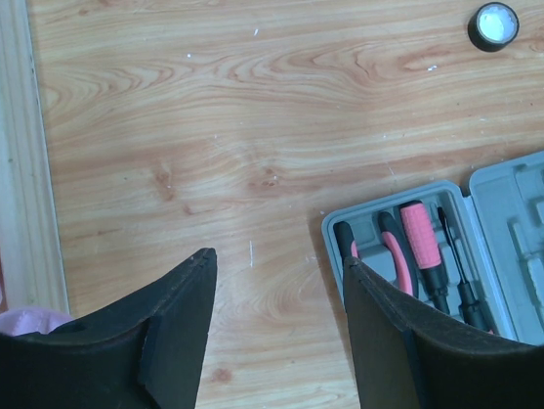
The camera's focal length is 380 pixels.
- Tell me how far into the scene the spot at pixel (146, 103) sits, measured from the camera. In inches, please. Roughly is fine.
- Around 13 inches.
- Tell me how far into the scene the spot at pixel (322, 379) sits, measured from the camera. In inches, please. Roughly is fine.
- Around 12 inches.
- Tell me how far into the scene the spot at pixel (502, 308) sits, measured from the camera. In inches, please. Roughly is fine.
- Around 12 inches.
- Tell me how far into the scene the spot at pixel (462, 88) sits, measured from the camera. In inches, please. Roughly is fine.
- Around 14 inches.
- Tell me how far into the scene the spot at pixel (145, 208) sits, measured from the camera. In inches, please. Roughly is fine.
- Around 13 inches.
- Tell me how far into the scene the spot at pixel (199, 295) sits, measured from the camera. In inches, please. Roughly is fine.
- Around 5 inches.
